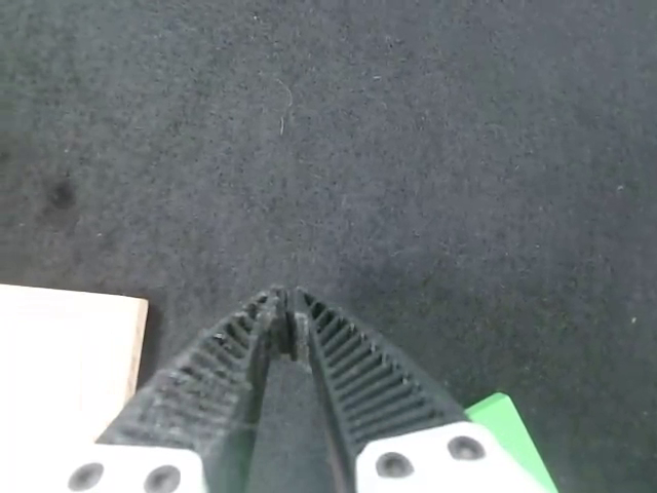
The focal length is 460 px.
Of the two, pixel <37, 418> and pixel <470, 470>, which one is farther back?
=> pixel <37, 418>
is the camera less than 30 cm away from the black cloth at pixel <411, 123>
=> yes
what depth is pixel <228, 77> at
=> 17.4 cm
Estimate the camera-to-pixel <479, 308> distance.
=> 16.3 cm
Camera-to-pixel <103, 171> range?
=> 16.6 cm
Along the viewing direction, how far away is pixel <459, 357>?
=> 16.0 cm
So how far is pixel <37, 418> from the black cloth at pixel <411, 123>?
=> 16.2 cm
